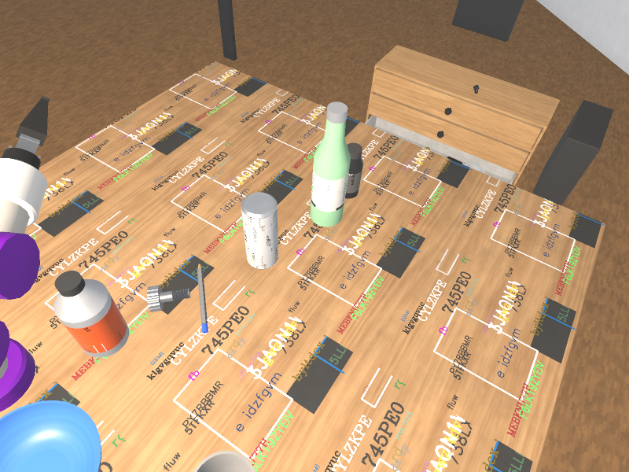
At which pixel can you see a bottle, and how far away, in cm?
(331, 169), 69.6 cm

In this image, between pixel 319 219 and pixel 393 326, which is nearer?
pixel 393 326

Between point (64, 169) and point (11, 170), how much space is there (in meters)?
0.363

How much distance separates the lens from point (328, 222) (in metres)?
0.792

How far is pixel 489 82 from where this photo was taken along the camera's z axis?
5.713ft

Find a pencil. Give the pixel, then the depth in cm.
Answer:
(202, 300), 68.2 cm

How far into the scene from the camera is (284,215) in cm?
81.4

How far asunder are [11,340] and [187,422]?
0.267m

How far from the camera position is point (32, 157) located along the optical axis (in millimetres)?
565

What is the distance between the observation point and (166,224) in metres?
0.786

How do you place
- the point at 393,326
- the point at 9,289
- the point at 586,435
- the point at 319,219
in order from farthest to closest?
the point at 586,435 > the point at 319,219 > the point at 393,326 > the point at 9,289

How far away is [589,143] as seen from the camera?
1806mm

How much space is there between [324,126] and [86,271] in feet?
1.870

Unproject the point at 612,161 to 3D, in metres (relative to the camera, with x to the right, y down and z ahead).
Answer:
(1.594, -0.397, 2.355)

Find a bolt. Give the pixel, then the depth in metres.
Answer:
(163, 296), 0.662 metres

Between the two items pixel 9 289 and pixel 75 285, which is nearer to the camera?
pixel 9 289

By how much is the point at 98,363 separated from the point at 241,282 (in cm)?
23.3

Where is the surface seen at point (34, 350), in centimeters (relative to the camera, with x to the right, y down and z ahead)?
(-39.6, 16.2, 62.5)

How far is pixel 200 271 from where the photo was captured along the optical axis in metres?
0.716

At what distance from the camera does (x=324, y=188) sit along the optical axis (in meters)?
0.730
